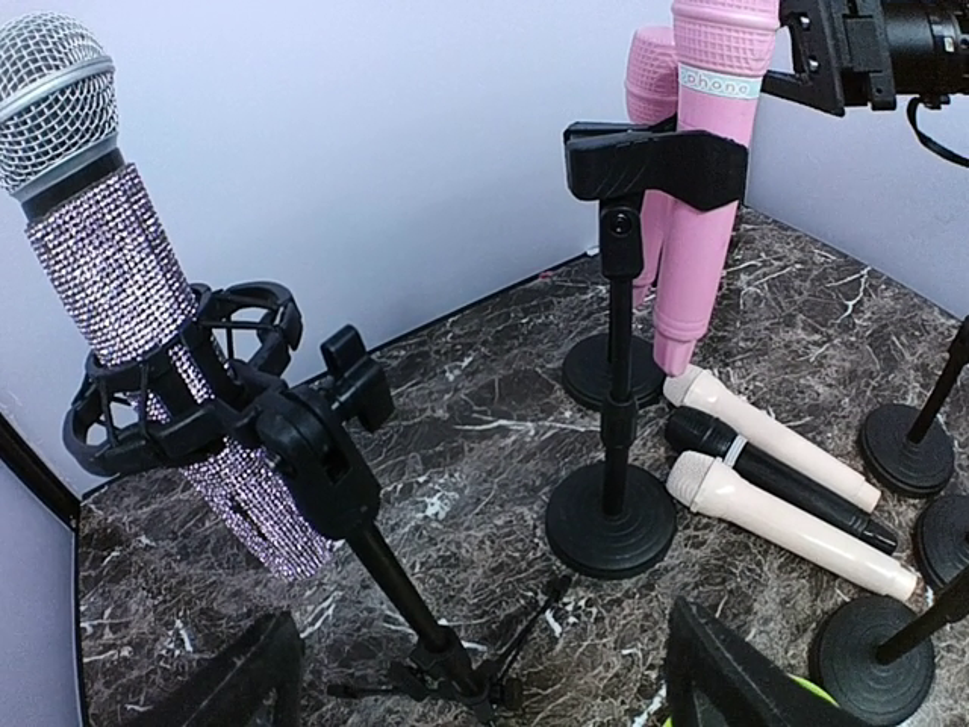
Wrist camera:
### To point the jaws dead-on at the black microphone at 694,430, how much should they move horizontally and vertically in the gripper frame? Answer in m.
Aligning the claw with the black microphone at 694,430 in the tool frame takes 0.187 m right and 0.134 m down.

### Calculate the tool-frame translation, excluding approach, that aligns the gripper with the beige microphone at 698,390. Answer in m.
To line the gripper up with the beige microphone at 698,390 in its own frame, it should move 0.202 m right and 0.114 m down.

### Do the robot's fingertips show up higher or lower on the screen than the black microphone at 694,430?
In the image, the robot's fingertips appear lower than the black microphone at 694,430.

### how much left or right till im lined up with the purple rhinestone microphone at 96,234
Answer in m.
Roughly 0.107 m left for the purple rhinestone microphone at 96,234.

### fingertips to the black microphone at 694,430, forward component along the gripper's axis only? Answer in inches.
Something like 11.7 in.

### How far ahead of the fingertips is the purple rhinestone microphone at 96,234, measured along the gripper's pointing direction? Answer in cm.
5.6 cm or so.

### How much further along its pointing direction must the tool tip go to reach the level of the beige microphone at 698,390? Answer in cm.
Roughly 33.6 cm.

